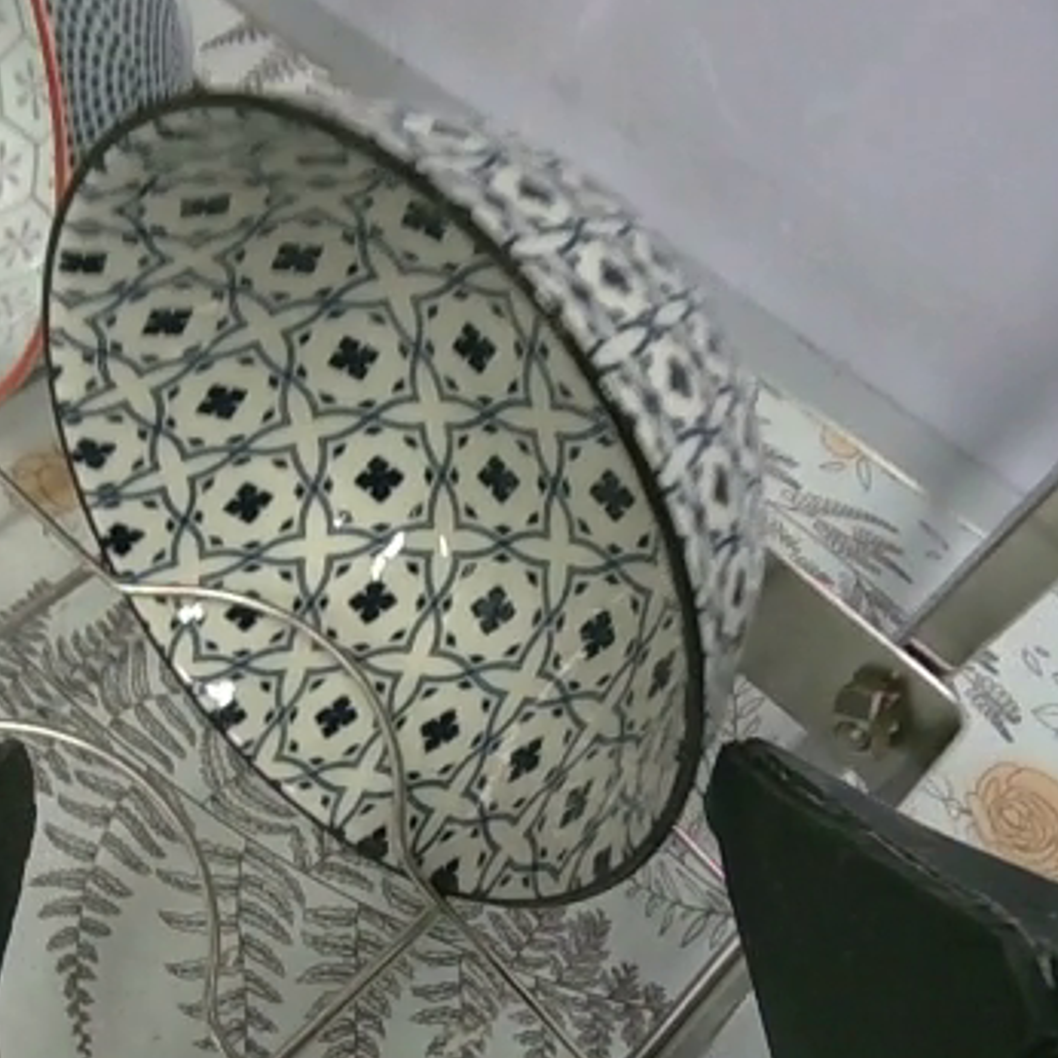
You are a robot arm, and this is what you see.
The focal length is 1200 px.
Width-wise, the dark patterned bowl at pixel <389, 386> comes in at ten centimetres.
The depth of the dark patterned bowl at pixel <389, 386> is twenty centimetres.
